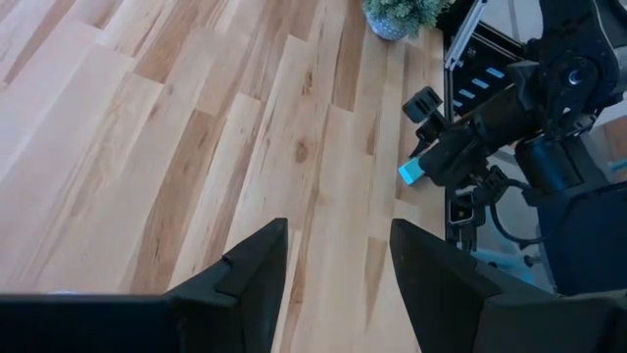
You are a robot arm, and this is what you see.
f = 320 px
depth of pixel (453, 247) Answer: about 8.3 cm
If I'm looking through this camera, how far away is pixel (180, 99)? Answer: about 40.4 cm
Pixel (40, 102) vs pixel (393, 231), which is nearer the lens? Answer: pixel (393, 231)
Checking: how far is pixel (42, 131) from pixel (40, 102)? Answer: about 3.6 cm
